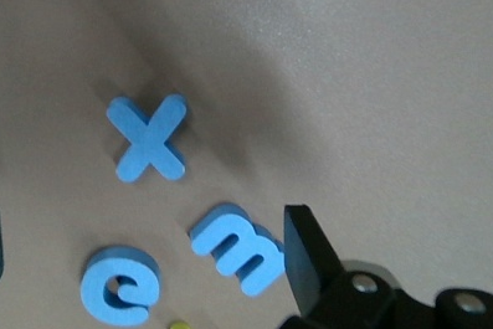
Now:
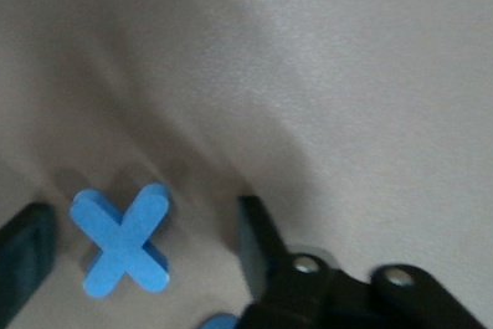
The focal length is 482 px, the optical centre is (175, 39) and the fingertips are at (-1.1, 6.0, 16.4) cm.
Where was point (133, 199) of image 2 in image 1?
[158, 106]
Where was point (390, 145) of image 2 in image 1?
[373, 71]
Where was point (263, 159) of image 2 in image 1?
[265, 78]
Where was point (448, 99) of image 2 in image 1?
[425, 36]
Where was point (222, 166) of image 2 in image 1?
[230, 83]
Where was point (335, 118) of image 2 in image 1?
[328, 47]
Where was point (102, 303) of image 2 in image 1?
[131, 187]
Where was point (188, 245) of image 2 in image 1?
[200, 144]
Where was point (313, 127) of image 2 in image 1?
[308, 53]
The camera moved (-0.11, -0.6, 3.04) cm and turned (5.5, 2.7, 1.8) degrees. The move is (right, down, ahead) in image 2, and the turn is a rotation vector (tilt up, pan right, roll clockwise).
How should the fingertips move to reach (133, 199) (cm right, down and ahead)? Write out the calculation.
Same point in image 1: (158, 106)
Lens distortion: small
Corrected for the turn = (158, 106) rotated by (-5.5, -2.7, -1.8) degrees = (138, 155)
Parallax in y = 155 − 199 = -44 px
Pixels from centre = 155 − 39 = 116 px
Depth = (focal length × move down − pixels from centre × move ahead) / parallax = (482 × (-0.6) − 116 × 3.04) / (-44) = (-289.2 − 352.64) / (-44) = -641.84 / (-44) = 14.6 cm
Right of the camera = (x − centre x) × depth / focal length = (133 − 175) × 14.6 / 482 = -1.3 cm
Down from the camera = (y − centre y) × depth / focal length = (199 − 39) × 14.6 / 482 = 4.8 cm
From the fingertips = (right, down, depth) − fingertips = (-1.3, 4.8, 14.6) − (-1.1, 6.0, 16.4) = (-0.2, -1.2, -1.8) cm
If I closed now, would that point be between the fingertips? maybe
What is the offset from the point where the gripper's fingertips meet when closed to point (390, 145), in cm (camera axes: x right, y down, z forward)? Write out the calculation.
Same point in image 1: (373, 71)
Lens distortion: small
Corrected for the turn = (373, 71) rotated by (-5.5, -2.7, -1.8) degrees = (350, 111)
Parallax in x = 350 − 390 = -40 px
Pixels from centre = 350 − 175 = 175 px
Depth = (focal length × move right − pixels from centre × move ahead) / parallax = (482 × (-0.11) − 175 × 3.04) / (-40) = (-53.02 − 532) / (-40) = -585.02 / (-40) = 14.6 cm
Right of the camera = (x − centre x) × depth / focal length = (390 − 175) × 14.6 / 482 = 6.5 cm
Down from the camera = (y − centre y) × depth / focal length = (145 − 39) × 14.6 / 482 = 3.2 cm
From the fingertips = (right, down, depth) − fingertips = (6.5, 3.2, 14.6) − (-1.1, 6.0, 16.4) = (7.6, -2.8, -1.8) cm
If I closed now, would that point be between the fingertips? no
